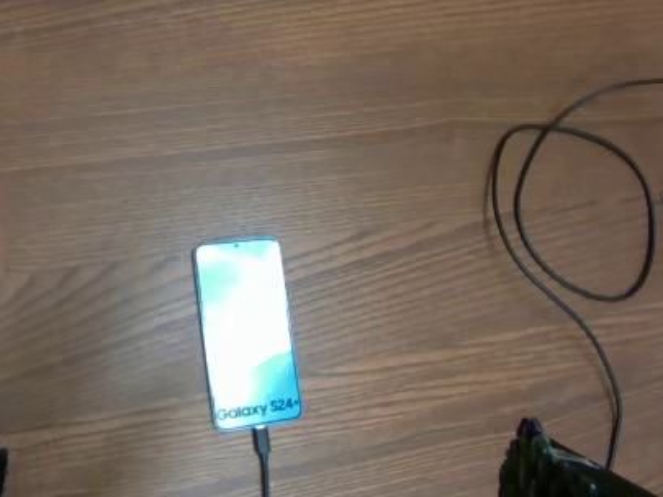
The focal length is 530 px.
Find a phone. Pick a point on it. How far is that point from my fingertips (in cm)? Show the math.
Where the fingertips would meet: at (254, 457), depth ~ 9.5 cm
Phone: at (238, 267), depth ~ 46.2 cm
Ahead = object depth - fingertip depth = 46.2 - 9.5 = 36.7 cm
Right of the fingertips ~ -1.8 cm
Down from the fingertips ~ -3.5 cm
Total distance = sqrt(ahead**2 + right**2 + down**2) = sqrt(36.7**2 + (-1.8)**2 + (-3.5)**2) = 36.9 cm
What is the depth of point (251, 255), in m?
0.466
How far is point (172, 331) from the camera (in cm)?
44.8
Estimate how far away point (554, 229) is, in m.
0.548
